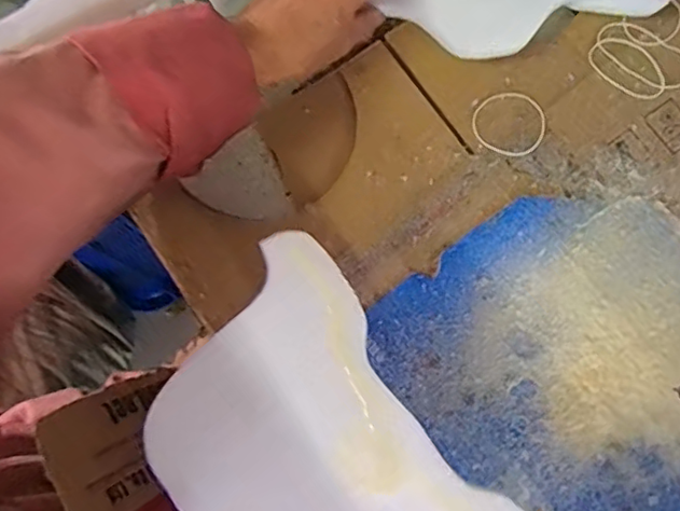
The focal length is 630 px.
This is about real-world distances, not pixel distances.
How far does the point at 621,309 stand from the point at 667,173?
0.391 ft

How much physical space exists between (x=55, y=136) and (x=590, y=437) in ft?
1.291

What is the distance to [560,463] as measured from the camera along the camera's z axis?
446 mm

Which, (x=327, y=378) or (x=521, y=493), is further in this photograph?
(x=521, y=493)

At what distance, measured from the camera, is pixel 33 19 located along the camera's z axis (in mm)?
412

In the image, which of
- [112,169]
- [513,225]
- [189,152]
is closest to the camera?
[112,169]

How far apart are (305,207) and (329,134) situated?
0.065m

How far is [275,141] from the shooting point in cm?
51.2

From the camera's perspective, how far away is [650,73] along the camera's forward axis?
0.493 meters

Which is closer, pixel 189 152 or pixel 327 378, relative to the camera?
pixel 327 378

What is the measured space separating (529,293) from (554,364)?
5.4 centimetres

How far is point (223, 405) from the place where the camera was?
0.338 m

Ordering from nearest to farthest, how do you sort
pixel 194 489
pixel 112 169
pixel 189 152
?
pixel 194 489
pixel 112 169
pixel 189 152

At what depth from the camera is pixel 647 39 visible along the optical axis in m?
0.498

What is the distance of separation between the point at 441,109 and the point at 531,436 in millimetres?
257

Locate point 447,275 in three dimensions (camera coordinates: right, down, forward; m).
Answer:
(0.082, 0.015, 0.472)

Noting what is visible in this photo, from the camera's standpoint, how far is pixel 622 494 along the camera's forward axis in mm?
439

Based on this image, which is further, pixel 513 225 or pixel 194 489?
pixel 513 225

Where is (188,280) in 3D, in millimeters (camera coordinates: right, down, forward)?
(-113, 18, 485)

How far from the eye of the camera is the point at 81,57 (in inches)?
13.94

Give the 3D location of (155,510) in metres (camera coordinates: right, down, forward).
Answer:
(-0.122, 0.170, 0.440)

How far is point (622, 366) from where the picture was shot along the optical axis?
450mm

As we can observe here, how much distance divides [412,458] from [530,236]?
0.218m
